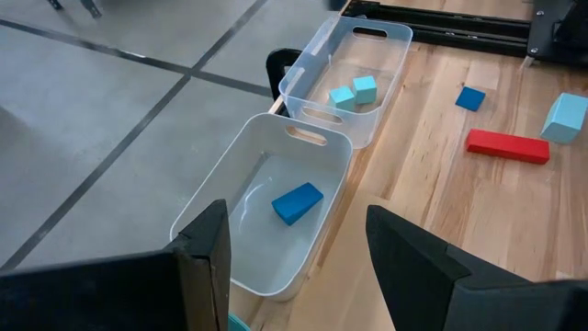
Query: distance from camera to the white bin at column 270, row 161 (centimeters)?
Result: 42.8
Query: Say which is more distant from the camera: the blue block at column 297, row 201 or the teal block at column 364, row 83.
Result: teal block
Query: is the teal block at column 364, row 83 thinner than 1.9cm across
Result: Nope.
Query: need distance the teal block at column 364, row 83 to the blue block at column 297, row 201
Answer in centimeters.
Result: 21.6
